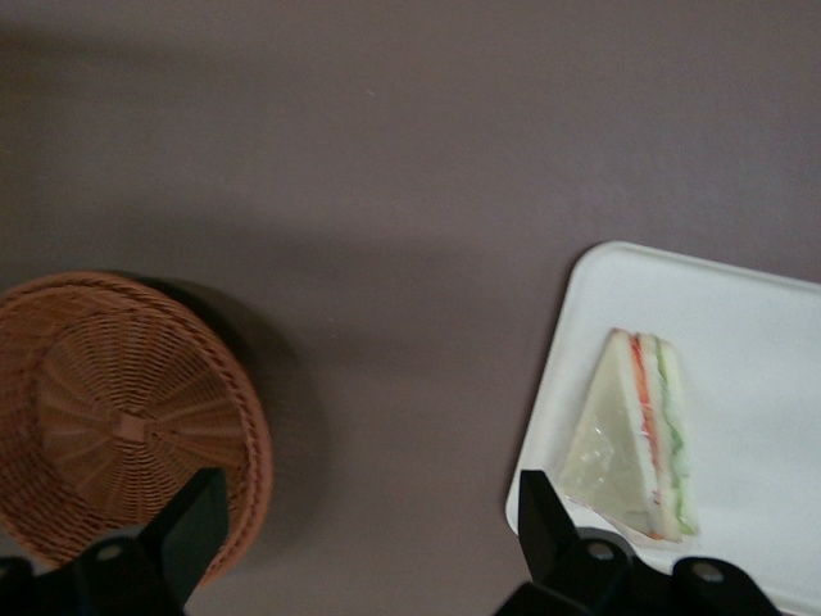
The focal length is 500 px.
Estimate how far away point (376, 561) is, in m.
0.47
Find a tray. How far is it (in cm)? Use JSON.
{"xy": [757, 334], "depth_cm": 38.0}
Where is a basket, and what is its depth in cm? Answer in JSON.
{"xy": [114, 412], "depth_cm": 45.0}
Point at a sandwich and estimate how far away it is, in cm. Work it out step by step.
Position in the image: (635, 435)
Endpoints: (609, 337), (631, 532)
Span in pixels = √((631 - 609)² + (532 - 337)²) = 196 px
Physical span ≈ 14.7 cm
Depth = focal length · physical span / span in pixels = 500 · 14.7 / 196 = 37.5 cm
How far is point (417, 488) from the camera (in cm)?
44.5
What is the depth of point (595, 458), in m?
0.41
